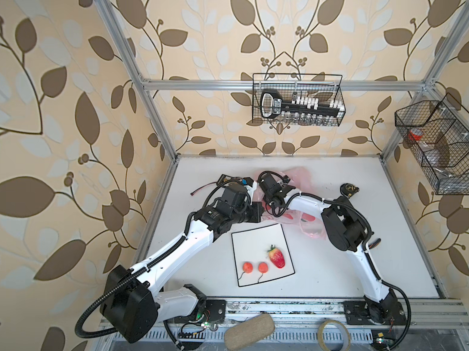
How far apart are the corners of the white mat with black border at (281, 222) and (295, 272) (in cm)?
20.4
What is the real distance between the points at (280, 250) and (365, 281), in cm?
32.7
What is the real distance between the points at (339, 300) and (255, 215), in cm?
43.6
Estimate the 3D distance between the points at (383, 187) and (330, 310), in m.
0.637
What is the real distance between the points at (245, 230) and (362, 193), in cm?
58.7
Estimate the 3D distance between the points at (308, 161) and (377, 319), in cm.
76.5
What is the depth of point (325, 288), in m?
0.815
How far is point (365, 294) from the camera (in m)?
0.665
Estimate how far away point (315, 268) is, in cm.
84.3
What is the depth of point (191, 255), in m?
0.508
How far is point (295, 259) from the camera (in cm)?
87.1
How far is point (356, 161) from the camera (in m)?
1.238
